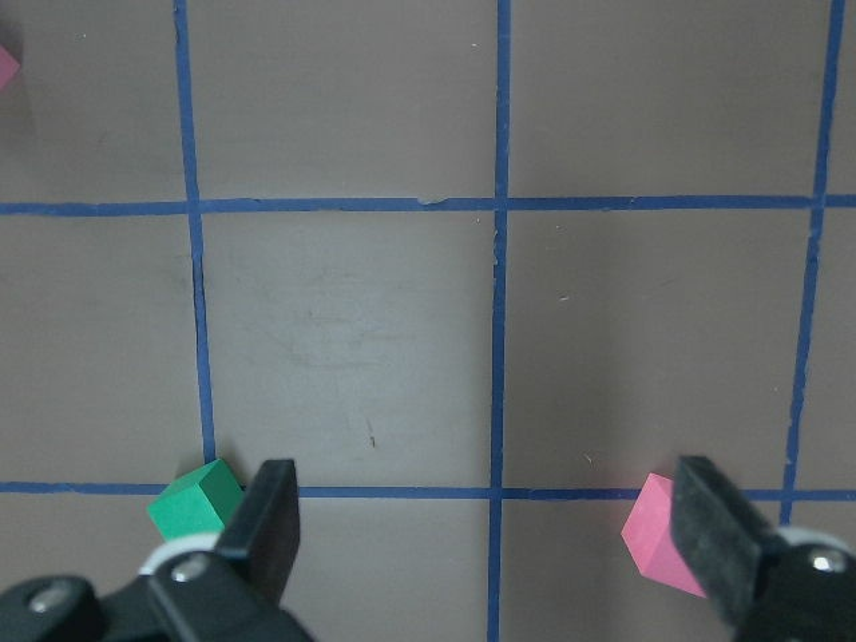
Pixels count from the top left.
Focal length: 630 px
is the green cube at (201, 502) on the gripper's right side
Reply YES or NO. NO.
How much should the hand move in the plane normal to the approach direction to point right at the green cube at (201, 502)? 19.9 cm left and 16.4 cm down.
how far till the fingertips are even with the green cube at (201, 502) Roughly 28.6 cm.
